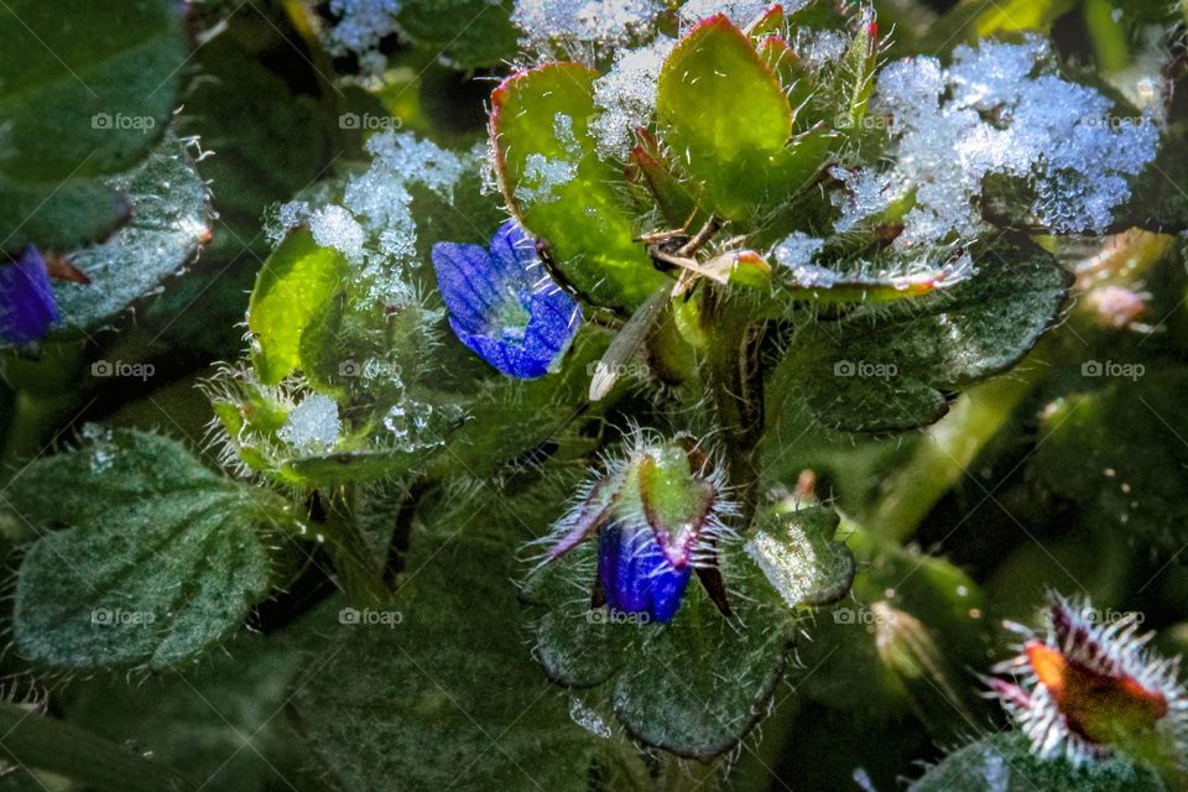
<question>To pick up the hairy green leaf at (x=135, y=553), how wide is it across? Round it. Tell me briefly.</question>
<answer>I'd estimate 1 centimeter.</answer>
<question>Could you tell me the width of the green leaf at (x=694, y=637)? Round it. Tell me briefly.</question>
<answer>1 centimeter</answer>
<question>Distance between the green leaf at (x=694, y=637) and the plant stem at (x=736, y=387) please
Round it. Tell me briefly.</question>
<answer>Close to 1 centimeter.</answer>
